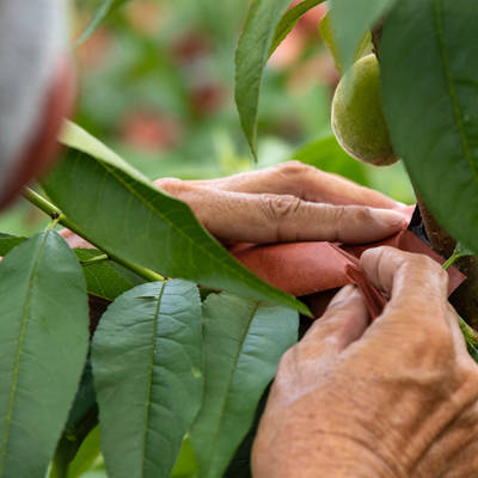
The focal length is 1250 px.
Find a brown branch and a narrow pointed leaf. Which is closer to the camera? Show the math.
Brown branch: pixel (471, 268), depth ≈ 50.7 cm
Narrow pointed leaf: pixel (143, 221), depth ≈ 45.8 cm
Comparison: 45.8 < 50.7
Answer: narrow pointed leaf
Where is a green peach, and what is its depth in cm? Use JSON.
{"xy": [362, 115], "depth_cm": 49.3}
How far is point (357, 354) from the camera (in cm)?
44.7
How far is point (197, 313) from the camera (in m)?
0.479
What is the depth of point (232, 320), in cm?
48.0
